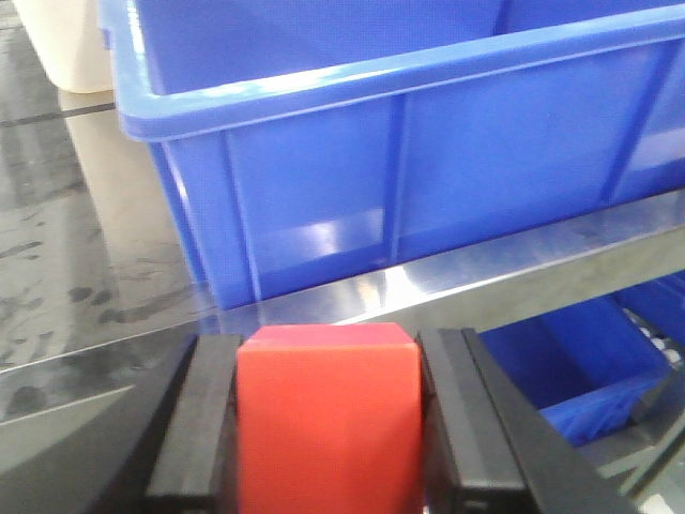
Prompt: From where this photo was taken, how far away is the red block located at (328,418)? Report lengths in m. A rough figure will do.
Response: I'd estimate 0.10 m.

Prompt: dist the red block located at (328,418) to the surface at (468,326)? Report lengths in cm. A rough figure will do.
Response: It comes to 30 cm.

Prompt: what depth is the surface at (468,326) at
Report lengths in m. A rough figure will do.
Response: Roughly 0.38 m from the viewpoint.

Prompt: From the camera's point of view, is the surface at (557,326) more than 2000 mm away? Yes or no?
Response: No.

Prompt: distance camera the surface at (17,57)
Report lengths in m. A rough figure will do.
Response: Estimated at 0.68 m.

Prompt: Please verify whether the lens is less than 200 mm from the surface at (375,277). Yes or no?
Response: No.

